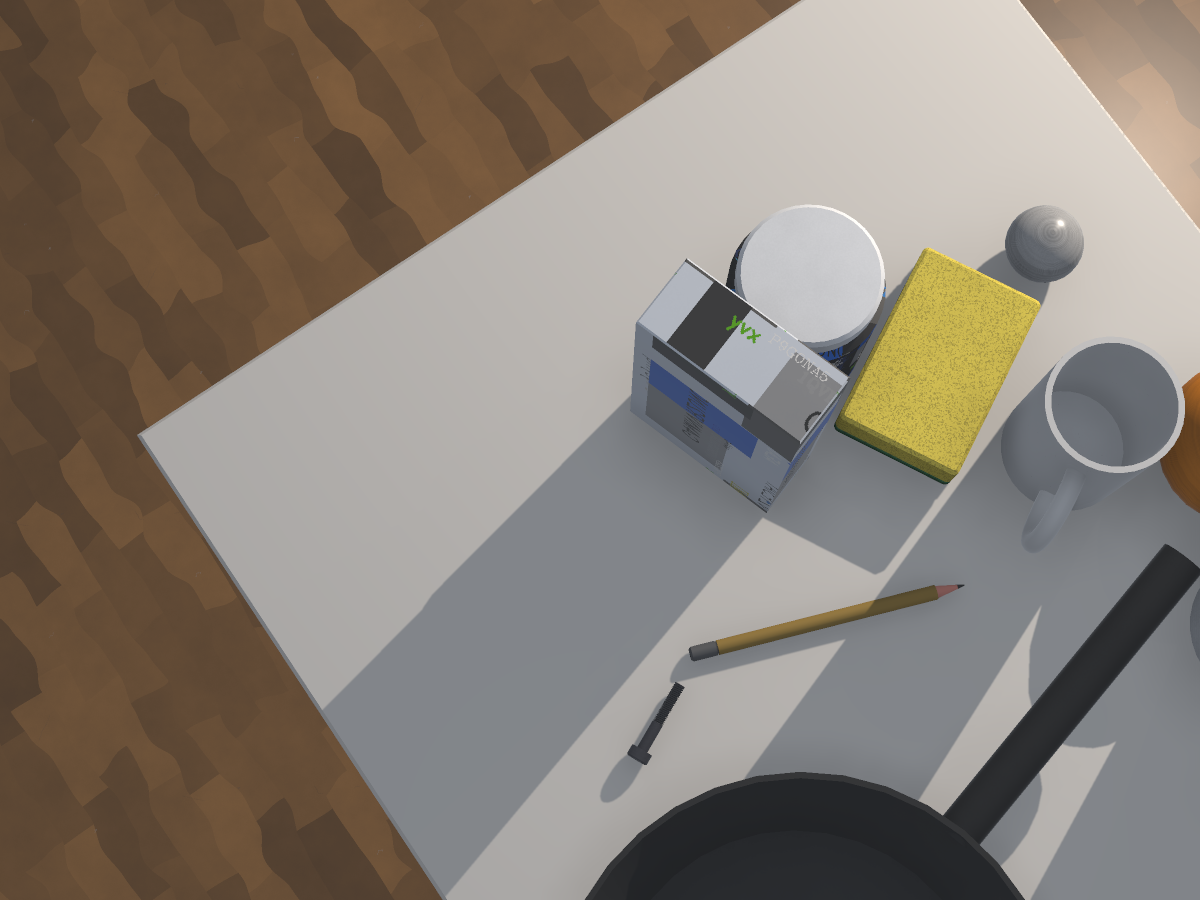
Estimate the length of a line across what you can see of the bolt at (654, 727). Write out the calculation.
Actual span ~ 4.3 cm
Edges: (636, 760), (679, 684)
Apparent span = sqrt((679 - 636)**2 + (760 - 684)**2) = 87 px
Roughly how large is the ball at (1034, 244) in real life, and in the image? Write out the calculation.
Actual span ~ 3.9 cm
Edges: (1005, 244), (1083, 244)
Apparent span = 1083 - 1005 = 78 px
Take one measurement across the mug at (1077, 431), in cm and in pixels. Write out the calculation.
Actual span ~ 6.2 cm
Edges: (1039, 383), (1119, 486)
Apparent span = sqrt((1119 - 1039)**2 + (486 - 383)**2) = 130 px
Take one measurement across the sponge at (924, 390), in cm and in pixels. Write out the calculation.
Actual span ~ 10.5 cm
Edges: (891, 458), (983, 274)
Apparent span = sqrt((983 - 891)**2 + (458 - 274)**2) = 206 px
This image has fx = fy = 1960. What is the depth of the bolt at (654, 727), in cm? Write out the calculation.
Depth = focal length * actual span / apparent span = 1960 * 4.3 / 87 = 96.9 cm
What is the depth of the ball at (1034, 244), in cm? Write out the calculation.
Depth = focal length * actual span / apparent span = 1960 * 3.9 / 78 = 98.0 cm
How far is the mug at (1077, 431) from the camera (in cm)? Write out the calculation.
Depth = focal length * actual span / apparent span = 1960 * 6.2 / 130 = 93.5 cm
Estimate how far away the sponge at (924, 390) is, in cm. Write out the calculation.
Depth = focal length * actual span / apparent span = 1960 * 10.5 / 206 = 99.9 cm
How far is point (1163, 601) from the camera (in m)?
0.922
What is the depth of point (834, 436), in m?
1.010
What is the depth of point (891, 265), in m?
1.029
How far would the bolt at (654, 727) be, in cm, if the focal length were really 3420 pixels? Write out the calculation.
Depth = focal length * actual span / apparent span = 3420 * 4.3 / 87 = 169.0 cm
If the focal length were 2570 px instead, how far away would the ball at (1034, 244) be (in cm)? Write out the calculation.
Depth = focal length * actual span / apparent span = 2570 * 3.9 / 78 = 128.5 cm
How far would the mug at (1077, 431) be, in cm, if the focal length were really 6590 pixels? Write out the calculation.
Depth = focal length * actual span / apparent span = 6590 * 6.2 / 130 = 314.3 cm
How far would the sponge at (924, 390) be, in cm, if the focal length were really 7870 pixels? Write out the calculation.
Depth = focal length * actual span / apparent span = 7870 * 10.5 / 206 = 401.1 cm
